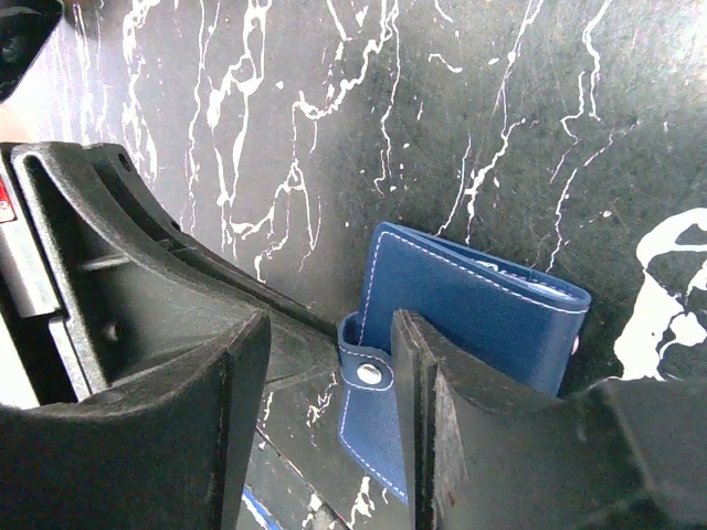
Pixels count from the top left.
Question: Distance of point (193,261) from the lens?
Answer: Its depth is about 0.163 meters.

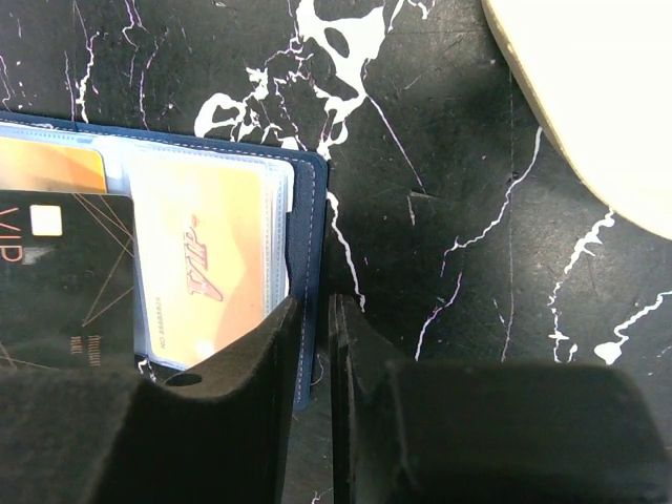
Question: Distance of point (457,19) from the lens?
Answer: Its depth is about 0.109 meters.

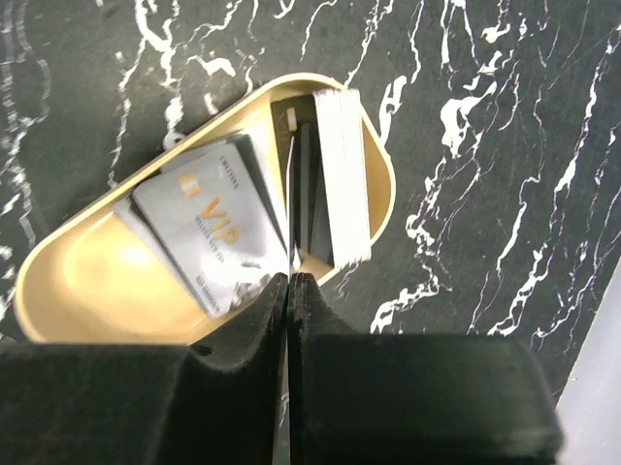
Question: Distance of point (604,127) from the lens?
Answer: Its depth is about 0.312 meters.

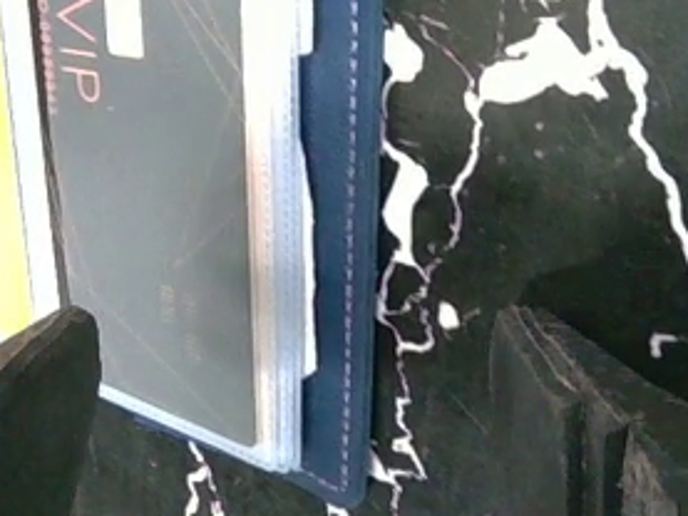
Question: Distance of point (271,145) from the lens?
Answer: Its depth is about 0.164 meters.

